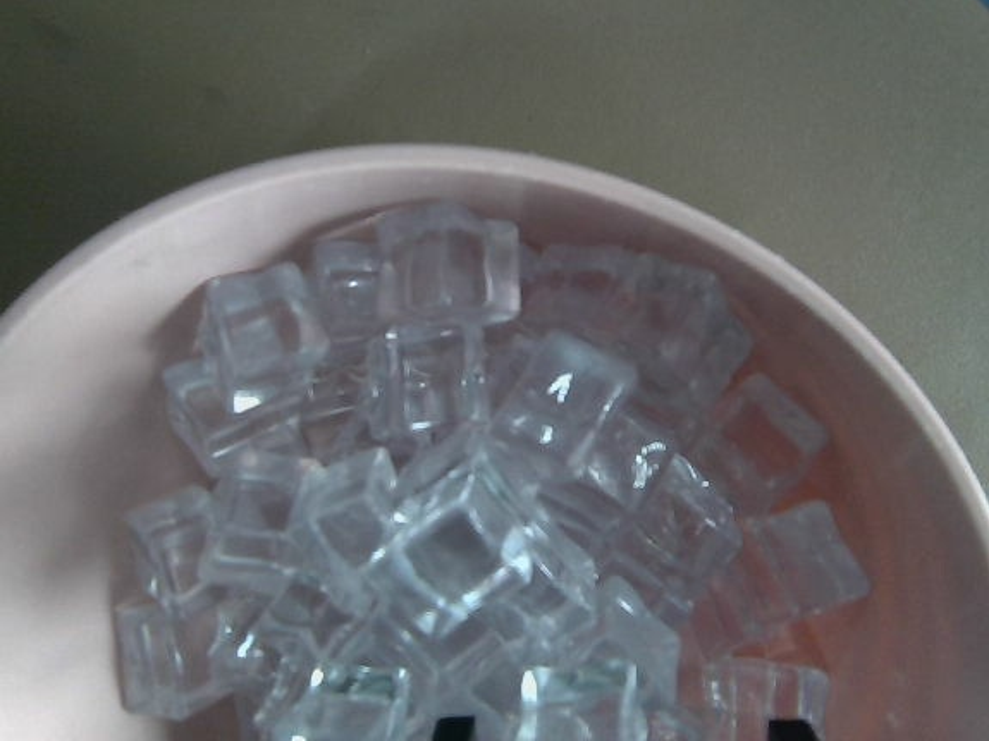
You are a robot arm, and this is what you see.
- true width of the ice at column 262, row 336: 27mm
